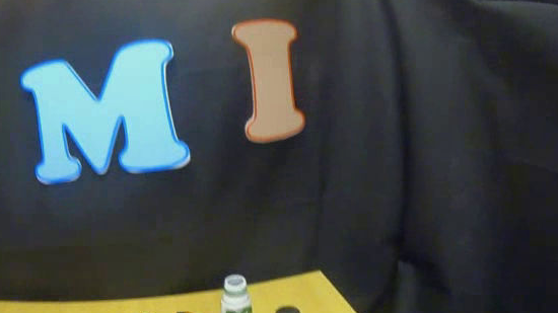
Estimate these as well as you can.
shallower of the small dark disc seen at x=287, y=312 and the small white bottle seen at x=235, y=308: small white bottle
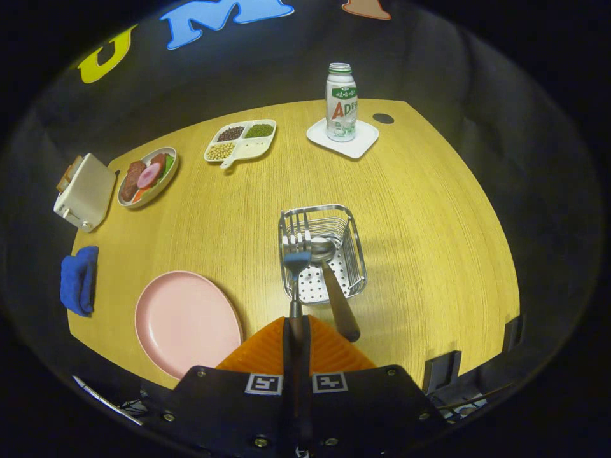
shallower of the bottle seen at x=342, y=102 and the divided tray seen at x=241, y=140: bottle
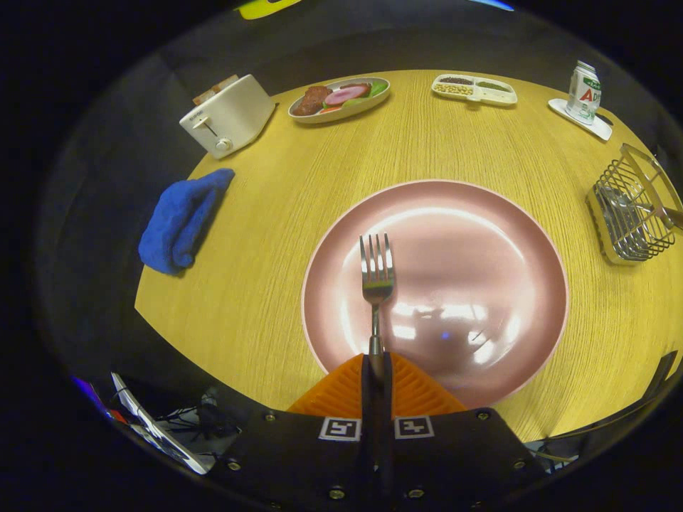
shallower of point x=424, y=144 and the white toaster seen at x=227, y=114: point x=424, y=144
